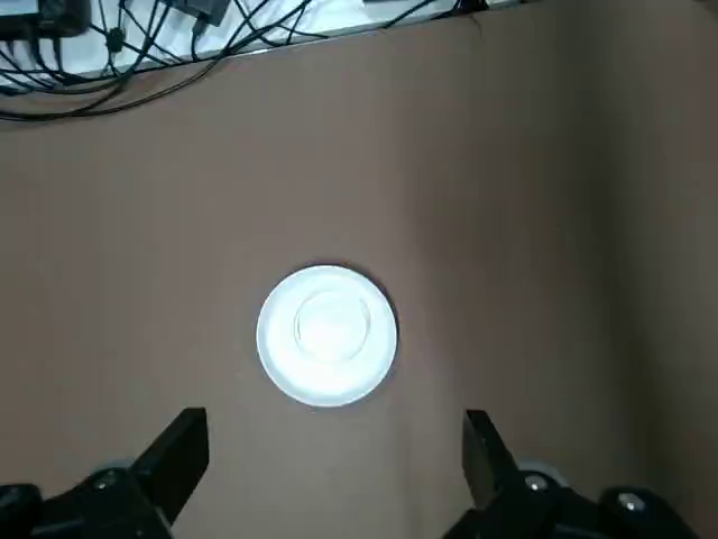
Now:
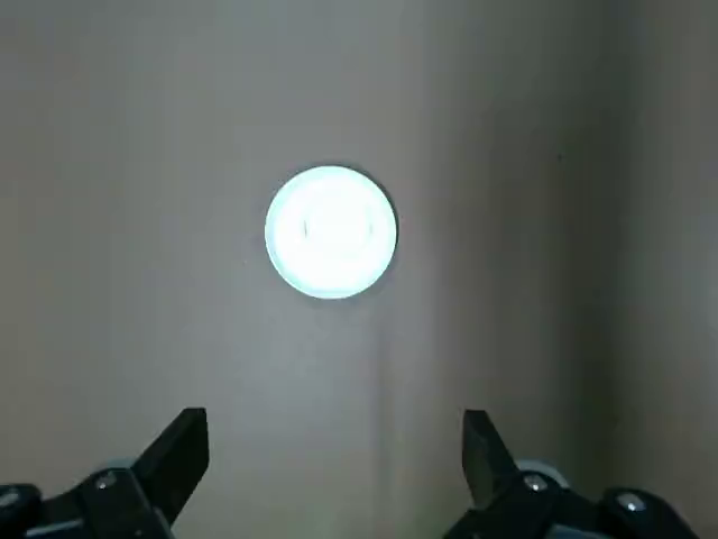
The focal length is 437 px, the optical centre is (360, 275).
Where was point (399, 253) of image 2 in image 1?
[402, 350]
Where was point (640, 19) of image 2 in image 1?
[619, 83]
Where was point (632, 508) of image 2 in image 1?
on the gripper
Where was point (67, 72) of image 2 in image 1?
[47, 200]
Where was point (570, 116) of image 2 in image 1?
[564, 185]
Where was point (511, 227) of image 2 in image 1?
[519, 308]
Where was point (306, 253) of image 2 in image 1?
[303, 358]
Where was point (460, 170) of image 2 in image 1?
[456, 254]
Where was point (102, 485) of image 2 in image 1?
on the gripper
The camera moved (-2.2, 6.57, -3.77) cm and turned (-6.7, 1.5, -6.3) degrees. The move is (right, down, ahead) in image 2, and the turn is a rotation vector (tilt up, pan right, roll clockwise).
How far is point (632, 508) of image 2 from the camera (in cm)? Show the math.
In image 1: it moves with the camera, so can't triangulate
Depth by eye ≈ 8.7 cm
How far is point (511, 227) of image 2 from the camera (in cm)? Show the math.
In image 1: (519, 308)
Lens distortion: small
With the camera's turn undone = (519, 308) rotated by (6.7, -1.5, 6.3) degrees = (504, 273)
Shift in y = 273 − 227 = 46 px
Pixels from centre = 273 − 275 = -2 px
Depth = (focal length × move down − pixels from centre × move ahead) / shift = (437 × 6.57 − (-2) × (-3.77)) / 46 = (2871.09 − 7.54) / 46 = 2863.55 / 46 = 62.3 cm
